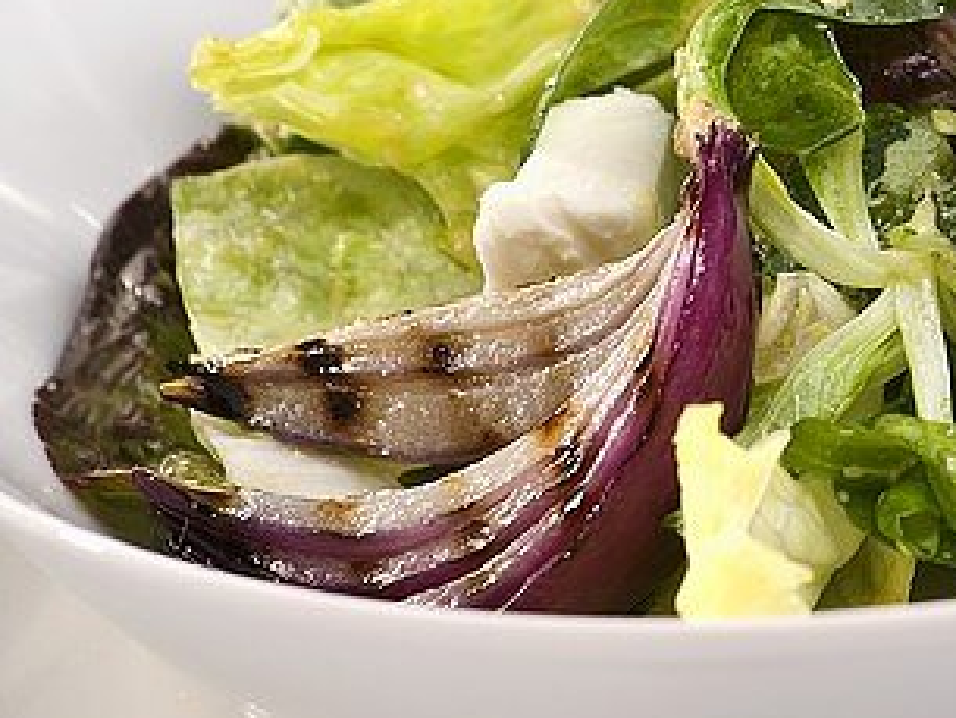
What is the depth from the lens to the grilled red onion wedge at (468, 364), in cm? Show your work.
Edge pixels: (148, 517), (753, 235)
True span across the line of sight ≈ 5.5 cm
Span in the image = sqrt((753 - 148)^2 + (517 - 235)^2) = 667 px
Focal length ≈ 9870 px
Depth = focal length * true span / span in the image = 9870 * 5.5 / 667 = 81.4 cm
